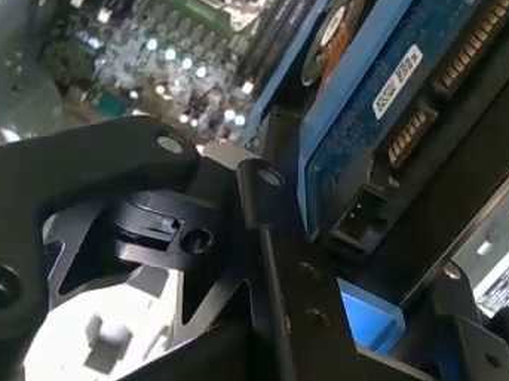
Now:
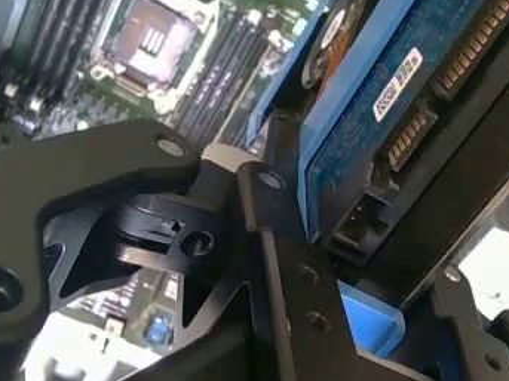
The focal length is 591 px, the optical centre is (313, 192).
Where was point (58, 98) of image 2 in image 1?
[126, 13]
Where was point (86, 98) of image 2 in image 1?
[157, 12]
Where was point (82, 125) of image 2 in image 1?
[151, 44]
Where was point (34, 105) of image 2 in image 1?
[103, 18]
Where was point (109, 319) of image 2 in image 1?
hidden
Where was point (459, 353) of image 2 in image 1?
on the gripper
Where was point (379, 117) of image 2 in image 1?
moved
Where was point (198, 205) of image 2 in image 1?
on the gripper
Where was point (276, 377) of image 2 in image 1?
on the gripper
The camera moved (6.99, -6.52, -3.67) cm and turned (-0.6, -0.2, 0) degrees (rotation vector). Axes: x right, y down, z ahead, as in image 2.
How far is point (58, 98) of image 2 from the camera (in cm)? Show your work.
Same point in image 1: (126, 13)
Lens distortion: small
With the camera's turn undone = (126, 13) rotated by (0.6, 0.2, 0) degrees = (128, 6)
Shift in y = 6 - 98 = -92 px
Pixels from centre = 6 - 192 = -186 px
Depth = (focal length * move down - pixels from centre * move ahead) / shift = (591 * (-6.52) - (-186) * (-3.67)) / (-92) = (-3853.32 - 682.62) / (-92) = -4535.94 / (-92) = 49.3 cm
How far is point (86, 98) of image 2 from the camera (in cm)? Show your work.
Same point in image 1: (157, 12)
Lens distortion: small
With the camera's turn undone = (157, 12) rotated by (0.6, 0.2, 0) degrees = (159, 5)
Shift in y = 5 - 98 = -93 px
Pixels from centre = 5 - 192 = -187 px
Depth = (focal length * move down - pixels from centre * move ahead) / shift = (591 * (-6.52) - (-187) * (-3.67)) / (-93) = (-3853.32 - 686.29) / (-93) = -4539.61 / (-93) = 48.8 cm
